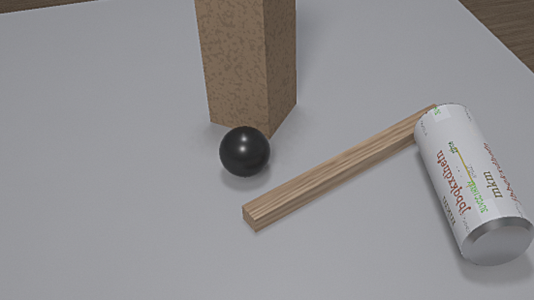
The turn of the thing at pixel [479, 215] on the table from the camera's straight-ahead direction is 3°.
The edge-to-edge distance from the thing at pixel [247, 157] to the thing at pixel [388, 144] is 0.9 in.
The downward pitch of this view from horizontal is 43°.
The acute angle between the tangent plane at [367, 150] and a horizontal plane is 1°.
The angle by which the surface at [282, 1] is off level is 90°.
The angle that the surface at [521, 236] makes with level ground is 90°.
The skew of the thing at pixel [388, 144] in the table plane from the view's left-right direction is 34°.
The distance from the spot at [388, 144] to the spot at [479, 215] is 4.9 in.
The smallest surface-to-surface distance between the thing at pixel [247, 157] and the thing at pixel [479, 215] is 4.9 in.
